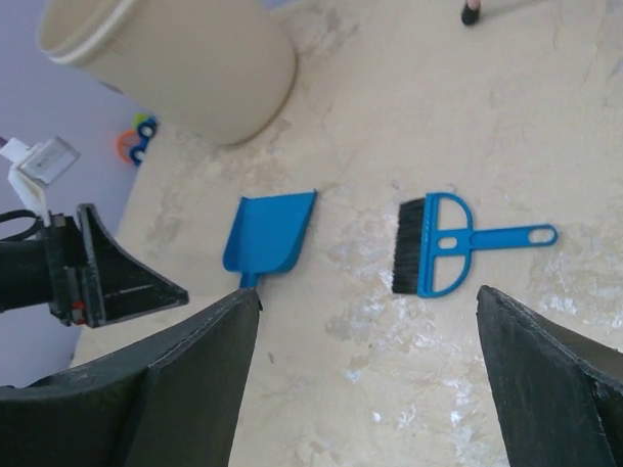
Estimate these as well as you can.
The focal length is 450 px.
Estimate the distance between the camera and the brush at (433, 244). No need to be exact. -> From where the picture was taken, the brush at (433, 244) is about 424 millimeters away.
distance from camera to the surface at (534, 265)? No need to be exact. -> The distance from the camera to the surface at (534, 265) is 358 millimeters.
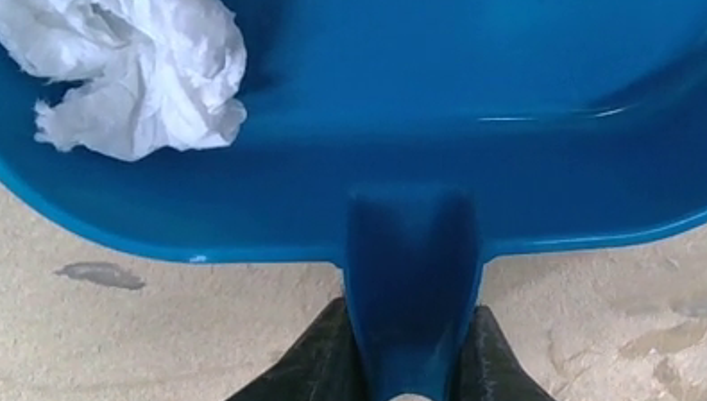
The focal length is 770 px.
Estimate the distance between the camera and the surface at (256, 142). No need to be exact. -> From where the picture was taken, the surface at (256, 142) is about 127 millimeters away.
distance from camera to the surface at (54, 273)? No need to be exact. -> The distance from the camera to the surface at (54, 273) is 146 millimeters.
